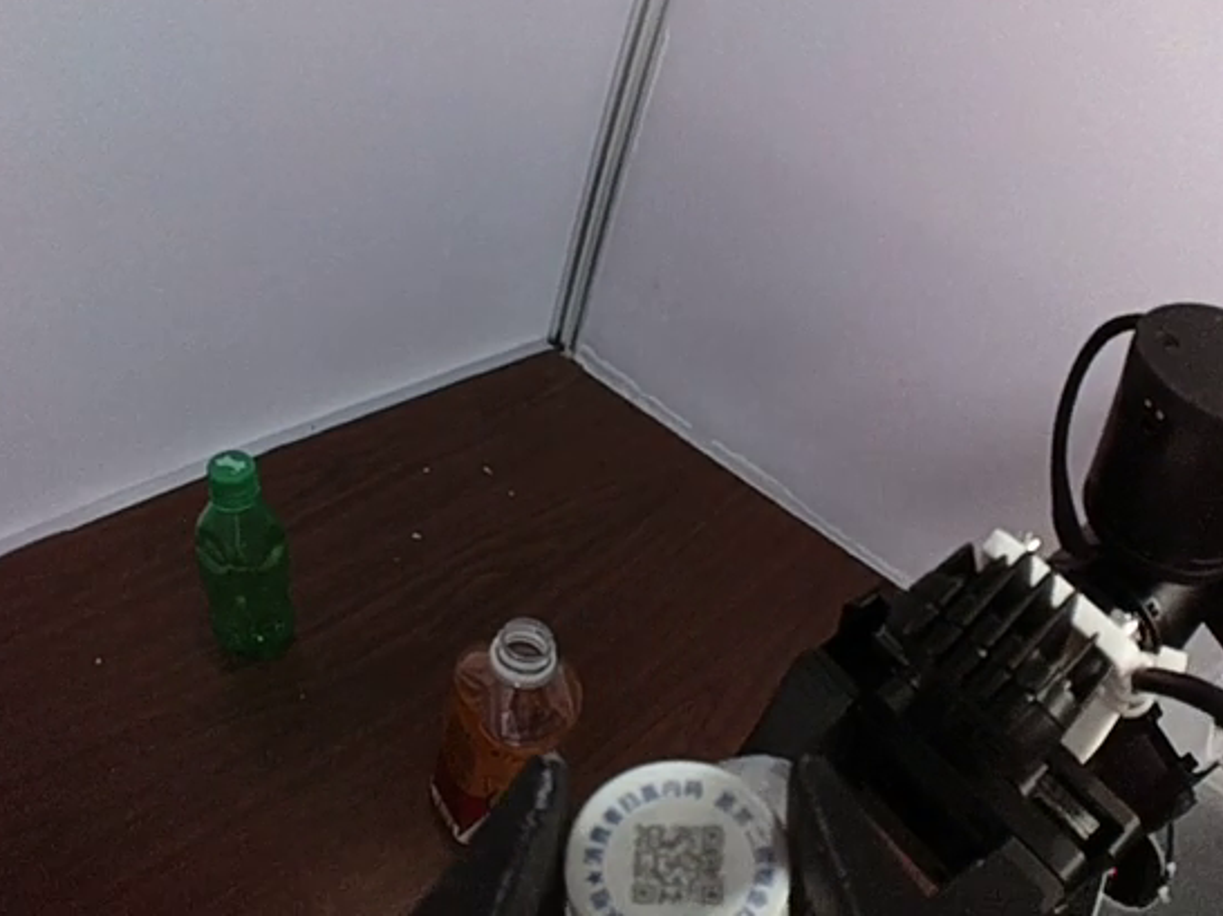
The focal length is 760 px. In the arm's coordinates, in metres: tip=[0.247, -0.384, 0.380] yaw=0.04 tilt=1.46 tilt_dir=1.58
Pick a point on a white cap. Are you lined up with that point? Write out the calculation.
White cap: pixel (675, 838)
Where the gripper would land if lowered vertically: (680, 792)
Gap right in the image ≈ -0.001 m
Gap up in the image ≈ -0.009 m
Image right, in the arm's axes = (cos(yaw), sin(yaw)) = (cos(0.04), sin(0.04)) = (0.999, 0.040)
Image up, in the arm's axes = (-sin(yaw), cos(yaw)) = (-0.040, 0.999)
Move = gap right × image right + gap up × image up = -0.001 × (0.999, 0.040) + (-0.009) × (-0.040, 0.999) = (-0.001, -0.009) m
Goal = tip + move = (0.247, -0.384) + (-0.001, -0.009) = (0.246, -0.393) m
Distance to move = √((-0.001)² + (-0.009)²) = 0.009 m
Lined up (within 0.02 m)? 0.009 < 0.02, so yes
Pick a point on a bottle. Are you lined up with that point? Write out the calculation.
Bottle: pixel (240, 545)
Where the gripper would land if lowered vertically: (680, 792)
Gap right in the image ≈ -0.201 m
Gap up in the image ≈ 0.241 m
Image right, in the arm's axes = (cos(yaw), sin(yaw)) = (cos(0.04), sin(0.04)) = (0.999, 0.040)
Image up, in the arm's axes = (-sin(yaw), cos(yaw)) = (-0.040, 0.999)
Move = gap right × image right + gap up × image up = -0.201 × (0.999, 0.040) + 0.241 × (-0.040, 0.999) = (-0.210, 0.233) m
Goal = tip + move = (0.247, -0.384) + (-0.210, 0.233) = (0.037, -0.151) m
Distance to move = √((-0.210)² + 0.233²) = 0.314 m
Lined up (within 0.02 m)? 0.314 ≥ 0.02, so no
